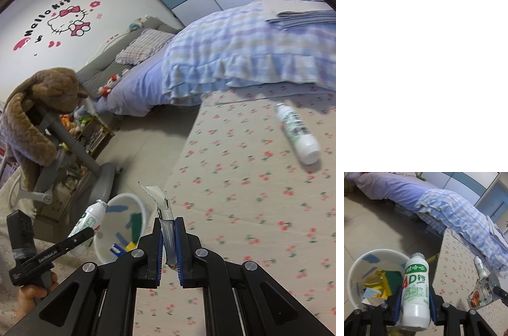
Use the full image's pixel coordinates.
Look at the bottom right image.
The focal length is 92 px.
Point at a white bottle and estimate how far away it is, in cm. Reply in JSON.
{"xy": [415, 290], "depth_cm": 9.0}
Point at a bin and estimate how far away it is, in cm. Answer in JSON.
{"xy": [358, 267], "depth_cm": 18.5}
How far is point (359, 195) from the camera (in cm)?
84.6
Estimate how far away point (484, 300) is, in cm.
16.6
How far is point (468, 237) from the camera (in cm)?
40.8
